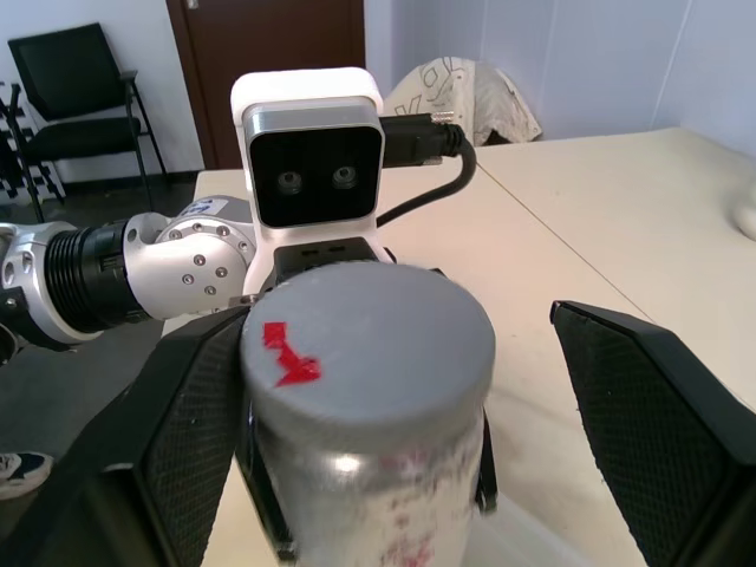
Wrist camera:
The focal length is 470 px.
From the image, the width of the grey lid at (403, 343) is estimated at 4.4 cm.
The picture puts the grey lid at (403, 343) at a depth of 8.2 cm.
